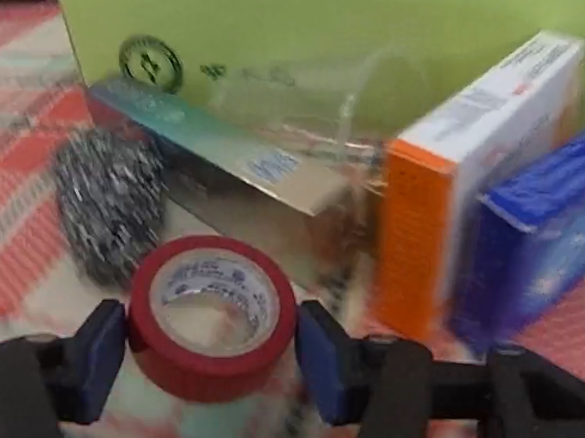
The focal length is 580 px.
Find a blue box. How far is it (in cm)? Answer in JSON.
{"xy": [547, 224], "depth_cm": 13.2}
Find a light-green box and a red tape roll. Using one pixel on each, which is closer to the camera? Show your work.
Light-green box: pixel (160, 2), depth ~ 26.1 cm
Red tape roll: pixel (217, 266), depth ~ 14.2 cm
Depths: 14.2 < 26.1
Answer: red tape roll
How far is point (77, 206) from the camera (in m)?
0.21
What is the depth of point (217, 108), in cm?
27.9
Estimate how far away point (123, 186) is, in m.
0.21
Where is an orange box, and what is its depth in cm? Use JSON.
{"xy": [517, 112], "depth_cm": 15.4}
